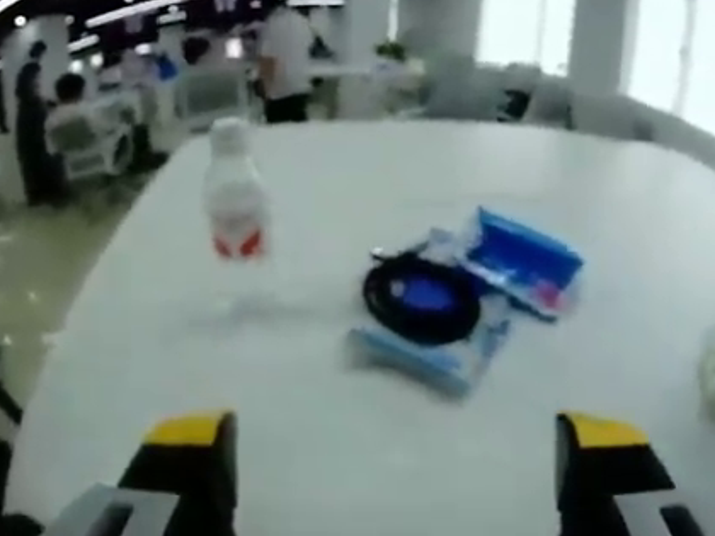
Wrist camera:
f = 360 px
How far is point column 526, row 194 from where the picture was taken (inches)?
23.4 inches.
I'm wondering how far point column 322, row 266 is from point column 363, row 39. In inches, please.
214.9 inches.
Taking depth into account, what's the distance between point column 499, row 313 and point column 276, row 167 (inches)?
20.5 inches.
